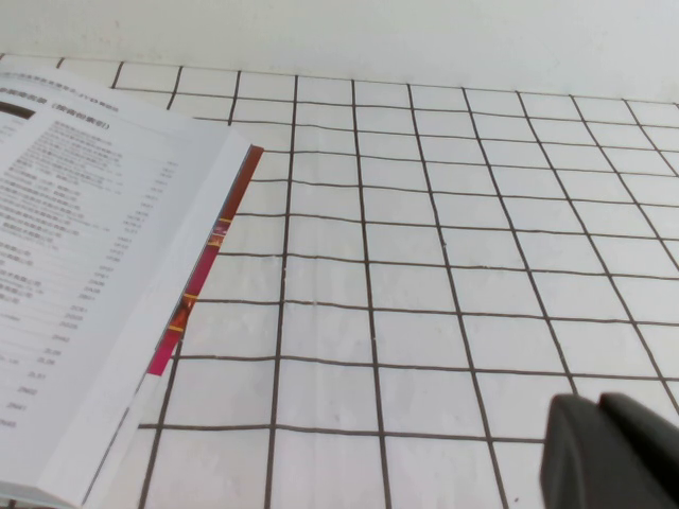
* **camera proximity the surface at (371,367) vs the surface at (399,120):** surface at (371,367)
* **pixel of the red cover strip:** (207,265)
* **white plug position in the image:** not in view
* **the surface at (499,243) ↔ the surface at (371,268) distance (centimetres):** 8.8
